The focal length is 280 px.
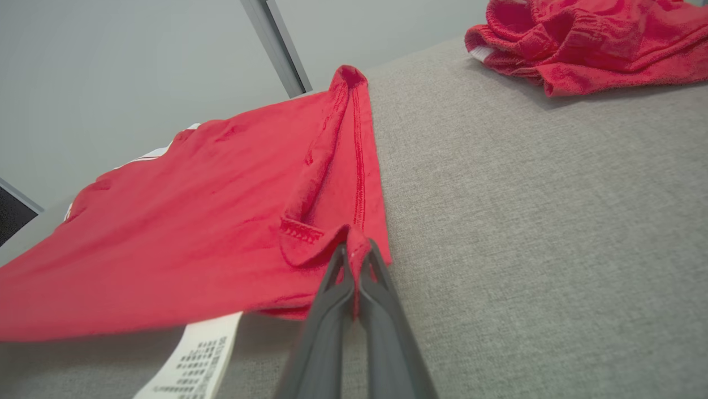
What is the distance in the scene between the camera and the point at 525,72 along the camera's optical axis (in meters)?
0.217

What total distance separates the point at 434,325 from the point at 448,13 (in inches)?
28.81

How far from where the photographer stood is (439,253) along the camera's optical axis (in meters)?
0.144

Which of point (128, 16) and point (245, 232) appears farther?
point (128, 16)

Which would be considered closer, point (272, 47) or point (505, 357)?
point (505, 357)

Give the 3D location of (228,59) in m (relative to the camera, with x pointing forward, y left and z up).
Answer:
(0.690, 0.304, 0.338)

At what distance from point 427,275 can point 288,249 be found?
0.077m

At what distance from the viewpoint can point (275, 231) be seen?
175 mm

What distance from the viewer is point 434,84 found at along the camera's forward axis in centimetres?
27.7

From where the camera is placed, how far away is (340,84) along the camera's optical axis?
1.048 ft

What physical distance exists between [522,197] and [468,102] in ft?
0.364

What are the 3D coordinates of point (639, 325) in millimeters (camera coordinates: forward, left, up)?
(98, -107, -47)

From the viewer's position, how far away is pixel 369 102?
0.285 metres

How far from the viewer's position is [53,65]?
66.5 centimetres

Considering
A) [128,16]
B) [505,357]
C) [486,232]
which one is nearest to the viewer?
[505,357]

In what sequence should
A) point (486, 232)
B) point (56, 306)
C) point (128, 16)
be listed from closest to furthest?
point (486, 232) < point (56, 306) < point (128, 16)

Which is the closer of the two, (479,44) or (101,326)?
(101,326)

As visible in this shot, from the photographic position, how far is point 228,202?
217 mm

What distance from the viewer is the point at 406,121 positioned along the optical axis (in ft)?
0.783

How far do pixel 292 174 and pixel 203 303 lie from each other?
0.114 m

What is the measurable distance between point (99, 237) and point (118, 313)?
11.6 cm

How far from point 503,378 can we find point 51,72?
1.071 meters

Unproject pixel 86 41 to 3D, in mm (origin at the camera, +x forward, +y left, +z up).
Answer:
(641, 627, 373)
